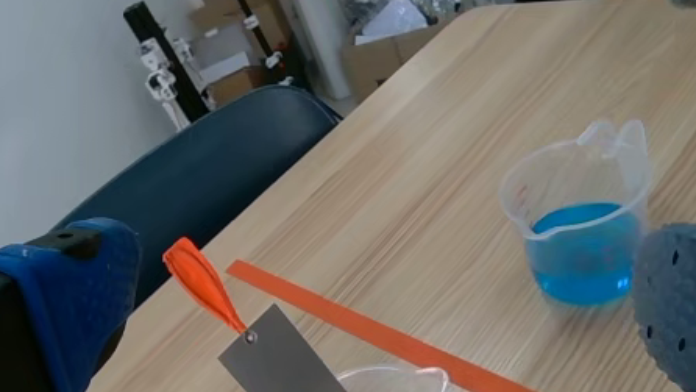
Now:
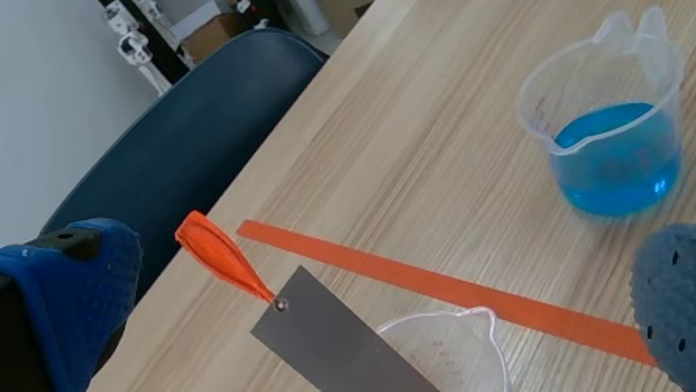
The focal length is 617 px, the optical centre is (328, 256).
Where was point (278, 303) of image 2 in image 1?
[248, 335]
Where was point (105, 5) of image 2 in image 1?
[141, 41]
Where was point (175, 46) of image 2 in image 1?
[201, 88]
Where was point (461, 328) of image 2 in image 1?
[416, 387]
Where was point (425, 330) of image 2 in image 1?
[383, 383]
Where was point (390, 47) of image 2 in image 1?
[399, 120]
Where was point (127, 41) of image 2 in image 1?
[155, 77]
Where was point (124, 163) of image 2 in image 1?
[130, 189]
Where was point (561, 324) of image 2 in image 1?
out of view
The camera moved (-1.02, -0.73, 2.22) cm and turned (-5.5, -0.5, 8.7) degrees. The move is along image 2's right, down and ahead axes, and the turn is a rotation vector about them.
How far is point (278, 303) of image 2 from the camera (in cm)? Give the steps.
In image 1: (248, 335)
Lens distortion: small
Without the rotation = (248, 335) rotated by (5.5, 0.5, -8.7) degrees = (262, 286)
Disparity in y = 286 - 303 = -17 px
Pixels from centre = 286 - 256 = 30 px
Depth = (focal length × move down - pixels from centre × move ahead) / disparity = (617 × (-0.73) - 30 × 2.22) / (-17) = (-450.41 - 66.6) / (-17) = -517.01 / (-17) = 30.4 cm
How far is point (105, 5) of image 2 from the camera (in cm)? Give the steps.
In image 1: (141, 41)
Lens distortion: small
Without the rotation = (141, 41) rotated by (5.5, 0.5, -8.7) degrees = (104, 5)
Disparity in x = 104 - 105 = -1 px, too small to triangulate
Depth by eye ≈ 181.1 cm
